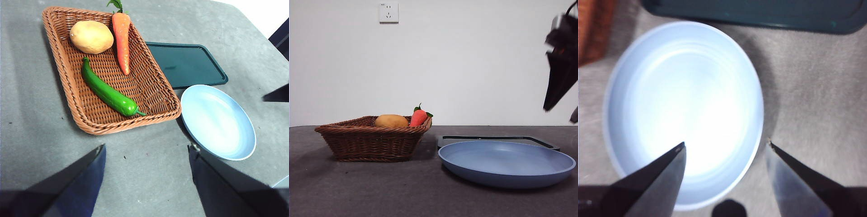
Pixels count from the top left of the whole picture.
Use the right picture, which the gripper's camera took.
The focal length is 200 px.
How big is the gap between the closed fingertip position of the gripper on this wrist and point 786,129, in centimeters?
10.0

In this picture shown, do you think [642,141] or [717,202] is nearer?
[717,202]

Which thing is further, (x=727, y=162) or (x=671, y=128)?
(x=671, y=128)

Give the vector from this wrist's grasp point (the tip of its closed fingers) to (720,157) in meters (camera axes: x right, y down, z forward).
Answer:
(-0.007, 0.025, 0.103)

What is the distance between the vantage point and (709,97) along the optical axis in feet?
0.769

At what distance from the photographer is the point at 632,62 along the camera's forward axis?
25.2cm

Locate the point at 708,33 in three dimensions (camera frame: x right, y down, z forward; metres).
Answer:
(-0.019, -0.079, 0.218)

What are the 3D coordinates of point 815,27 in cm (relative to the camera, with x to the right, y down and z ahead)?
(8.5, -7.6, 19.4)

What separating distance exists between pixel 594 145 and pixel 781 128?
26.4cm

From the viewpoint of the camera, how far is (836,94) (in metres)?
0.190

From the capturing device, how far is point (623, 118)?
10.52 inches

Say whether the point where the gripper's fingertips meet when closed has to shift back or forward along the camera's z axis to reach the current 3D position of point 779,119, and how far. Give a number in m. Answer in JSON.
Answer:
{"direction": "forward", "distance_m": 0.084}

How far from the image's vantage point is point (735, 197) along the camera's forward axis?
0.219m

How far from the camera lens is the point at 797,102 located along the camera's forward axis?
0.661ft

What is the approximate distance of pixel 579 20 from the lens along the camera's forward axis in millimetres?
242

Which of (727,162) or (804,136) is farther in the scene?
(727,162)

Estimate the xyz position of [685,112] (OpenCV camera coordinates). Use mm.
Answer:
(-49, 6, 244)

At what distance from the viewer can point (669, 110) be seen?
253mm

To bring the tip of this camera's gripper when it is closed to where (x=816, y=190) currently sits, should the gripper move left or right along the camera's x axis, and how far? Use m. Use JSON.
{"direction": "right", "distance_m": 0.033}

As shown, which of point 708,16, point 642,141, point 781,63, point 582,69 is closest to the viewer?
point 781,63

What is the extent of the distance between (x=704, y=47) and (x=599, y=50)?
162 millimetres

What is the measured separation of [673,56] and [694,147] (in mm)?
115

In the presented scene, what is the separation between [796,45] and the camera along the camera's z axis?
20.5 centimetres

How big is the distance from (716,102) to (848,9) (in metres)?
0.156

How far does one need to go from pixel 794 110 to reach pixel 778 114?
16 millimetres

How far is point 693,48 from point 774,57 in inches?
3.65

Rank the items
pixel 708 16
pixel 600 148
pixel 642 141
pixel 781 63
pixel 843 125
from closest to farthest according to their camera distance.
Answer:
pixel 843 125 < pixel 781 63 < pixel 708 16 < pixel 642 141 < pixel 600 148
